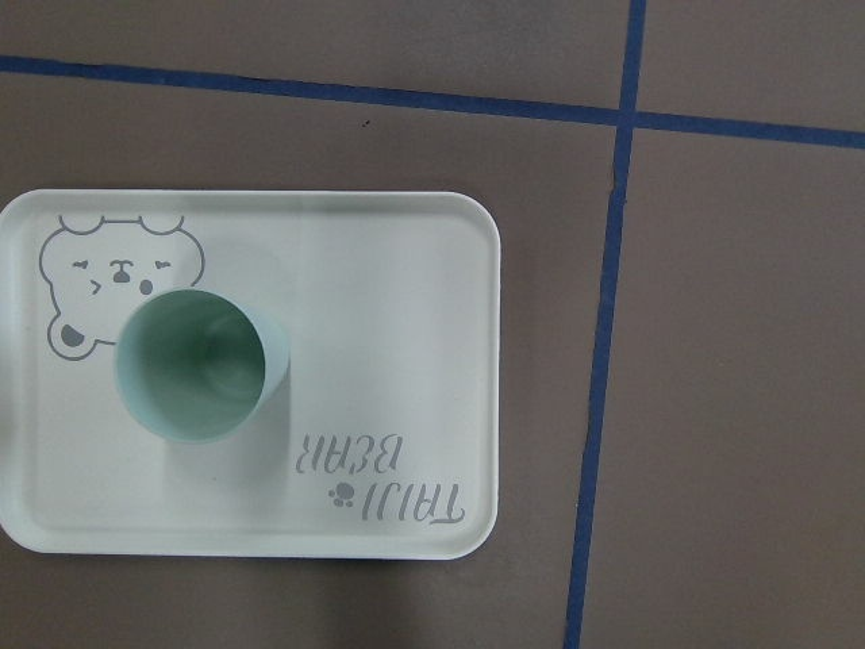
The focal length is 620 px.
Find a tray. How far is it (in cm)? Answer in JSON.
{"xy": [406, 272], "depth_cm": 38.4}
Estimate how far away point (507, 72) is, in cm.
38.4
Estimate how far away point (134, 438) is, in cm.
38.9
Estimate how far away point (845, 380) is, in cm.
38.5
